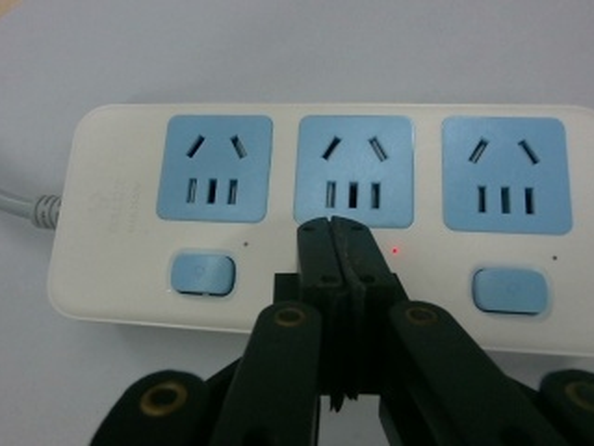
depth of the surface at (x=142, y=199)
In m, please.
0.124
Depth estimate for the power strip at (x=353, y=162), please. In m, please. If something is missing from the image, reply NOT_FOUND.
0.119
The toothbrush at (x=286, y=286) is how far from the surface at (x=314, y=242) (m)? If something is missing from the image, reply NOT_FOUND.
NOT_FOUND
Locate a small red indicator light with one point. If something is missing from the image, reply NOT_FOUND.
(x=396, y=249)
